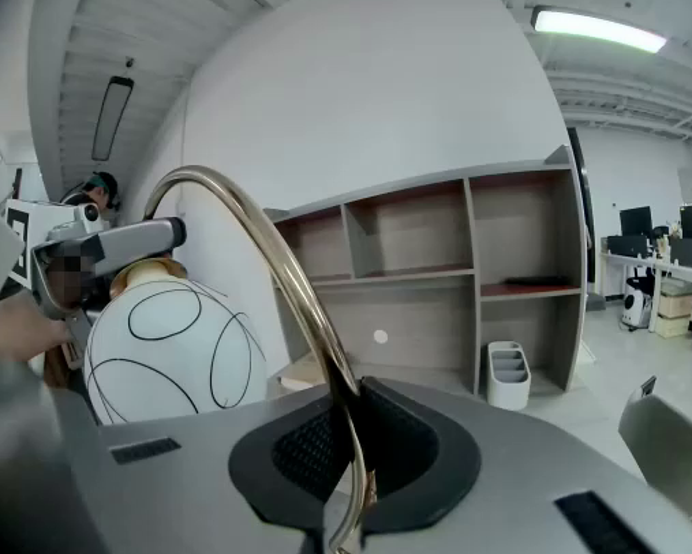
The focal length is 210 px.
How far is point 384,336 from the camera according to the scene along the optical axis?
66.9cm

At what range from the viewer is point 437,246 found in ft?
1.758

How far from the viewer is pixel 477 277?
391 millimetres

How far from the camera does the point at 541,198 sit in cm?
37.3

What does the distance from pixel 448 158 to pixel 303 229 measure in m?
0.531

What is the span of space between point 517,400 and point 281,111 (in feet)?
4.081

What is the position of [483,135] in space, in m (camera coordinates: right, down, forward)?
(0.354, -0.377, 0.406)

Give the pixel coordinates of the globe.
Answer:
[165, 343]

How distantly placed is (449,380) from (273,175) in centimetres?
97.0

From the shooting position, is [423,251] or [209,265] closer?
[423,251]

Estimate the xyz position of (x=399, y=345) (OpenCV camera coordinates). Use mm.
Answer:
(173, 230, 648)

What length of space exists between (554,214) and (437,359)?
0.538 m

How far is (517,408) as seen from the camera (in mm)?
343

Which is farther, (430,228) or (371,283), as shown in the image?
(371,283)

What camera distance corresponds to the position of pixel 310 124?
0.660 meters

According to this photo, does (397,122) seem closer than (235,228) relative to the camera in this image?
Yes

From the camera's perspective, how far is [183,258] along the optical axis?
1.309 metres

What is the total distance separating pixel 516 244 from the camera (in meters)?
0.434
